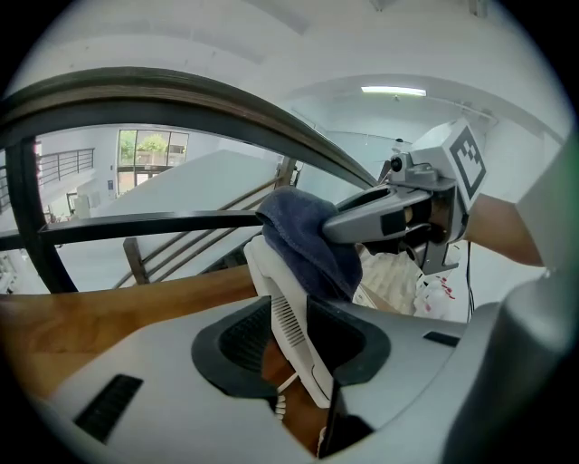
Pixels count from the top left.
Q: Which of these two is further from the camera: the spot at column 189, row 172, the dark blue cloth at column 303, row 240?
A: the spot at column 189, row 172
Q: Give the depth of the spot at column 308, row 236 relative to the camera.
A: approx. 13.5 cm
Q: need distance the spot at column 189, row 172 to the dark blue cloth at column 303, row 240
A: approx. 200.6 cm
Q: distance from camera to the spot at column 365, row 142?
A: approx. 310.0 cm
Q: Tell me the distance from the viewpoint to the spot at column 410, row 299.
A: approx. 159.0 cm
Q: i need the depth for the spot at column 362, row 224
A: approx. 11.2 cm
